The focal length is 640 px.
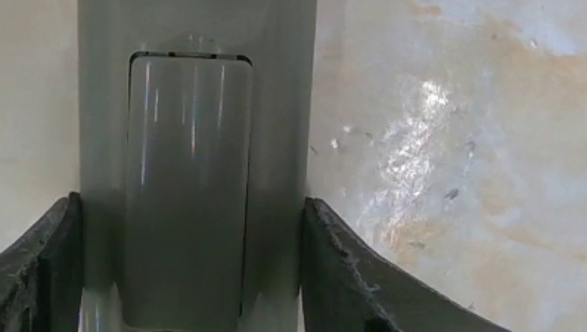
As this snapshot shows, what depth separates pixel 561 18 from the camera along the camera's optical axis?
0.498 ft

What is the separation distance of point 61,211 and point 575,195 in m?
0.120

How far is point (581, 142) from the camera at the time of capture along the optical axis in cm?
15.9

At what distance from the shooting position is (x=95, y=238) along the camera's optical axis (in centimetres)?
13.1

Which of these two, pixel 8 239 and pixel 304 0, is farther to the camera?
pixel 8 239

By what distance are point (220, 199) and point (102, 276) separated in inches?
1.25

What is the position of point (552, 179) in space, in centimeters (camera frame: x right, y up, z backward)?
(6.1, -0.3, -16.1)

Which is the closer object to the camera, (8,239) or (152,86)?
(152,86)

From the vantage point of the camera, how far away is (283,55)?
129 millimetres

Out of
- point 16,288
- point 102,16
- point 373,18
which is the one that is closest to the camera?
point 16,288

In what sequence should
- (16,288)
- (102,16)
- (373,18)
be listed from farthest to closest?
(373,18)
(102,16)
(16,288)

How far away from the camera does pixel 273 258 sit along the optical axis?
13.9 cm

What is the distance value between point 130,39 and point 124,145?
0.071ft

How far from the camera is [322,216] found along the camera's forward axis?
0.133 m

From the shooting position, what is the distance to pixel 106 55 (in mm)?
125

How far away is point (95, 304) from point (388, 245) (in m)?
0.071

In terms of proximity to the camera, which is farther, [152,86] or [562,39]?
[562,39]

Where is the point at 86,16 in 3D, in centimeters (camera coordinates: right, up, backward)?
(-4.2, 3.0, -12.4)

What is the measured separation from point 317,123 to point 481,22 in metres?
0.044

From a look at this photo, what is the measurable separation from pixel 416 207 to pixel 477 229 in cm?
1.6

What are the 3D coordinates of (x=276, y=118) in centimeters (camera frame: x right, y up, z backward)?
(-0.4, 1.0, -13.1)

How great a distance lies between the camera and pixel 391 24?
148 mm

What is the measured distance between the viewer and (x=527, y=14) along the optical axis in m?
0.151
